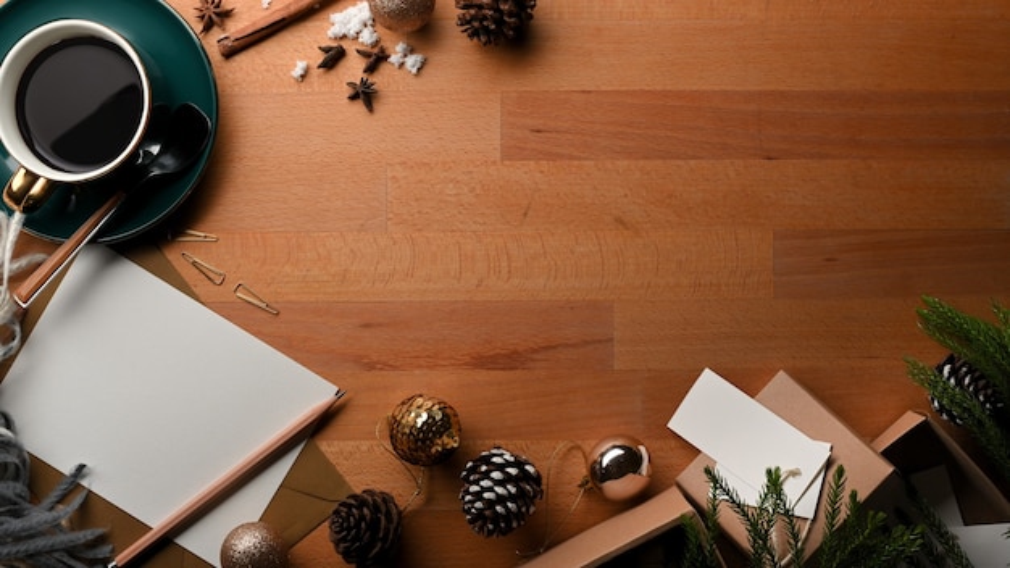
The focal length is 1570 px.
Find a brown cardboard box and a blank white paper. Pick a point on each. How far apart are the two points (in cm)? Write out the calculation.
Brown cardboard box: pixel (817, 430), depth ≈ 94.3 cm
Blank white paper: pixel (751, 442), depth ≈ 95.7 cm
Gap across the image ≈ 3.9 cm
Depth gap = 95.7 - 94.3 = 1.4 cm
Total distance = sqrt(gap across the image^2 + depth gap^2) = sqrt(3.9^2 + 1.4^2) = 4.1 cm
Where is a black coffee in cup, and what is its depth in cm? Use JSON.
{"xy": [79, 104], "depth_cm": 93.7}
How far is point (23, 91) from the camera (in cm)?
93.1
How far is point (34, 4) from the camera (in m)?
0.950
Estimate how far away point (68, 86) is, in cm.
93.4
